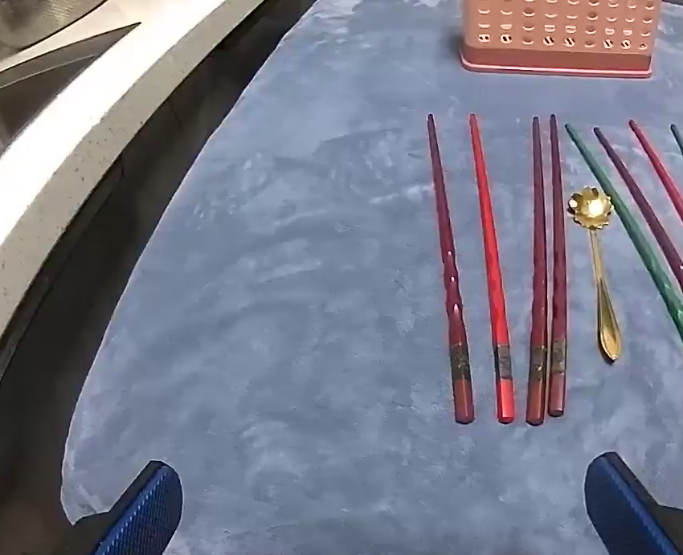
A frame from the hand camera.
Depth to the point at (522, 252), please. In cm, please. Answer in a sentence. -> It's 27.3 centimeters away.
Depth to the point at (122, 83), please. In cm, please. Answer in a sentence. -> It's 38.6 centimeters away.
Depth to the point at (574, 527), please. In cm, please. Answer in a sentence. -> It's 17.7 centimeters away.
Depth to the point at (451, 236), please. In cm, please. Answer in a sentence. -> It's 28.9 centimeters away.
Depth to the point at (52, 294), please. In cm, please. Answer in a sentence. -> It's 31.9 centimeters away.
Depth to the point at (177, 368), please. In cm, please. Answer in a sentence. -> It's 27.0 centimeters away.
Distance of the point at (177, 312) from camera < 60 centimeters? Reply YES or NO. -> YES
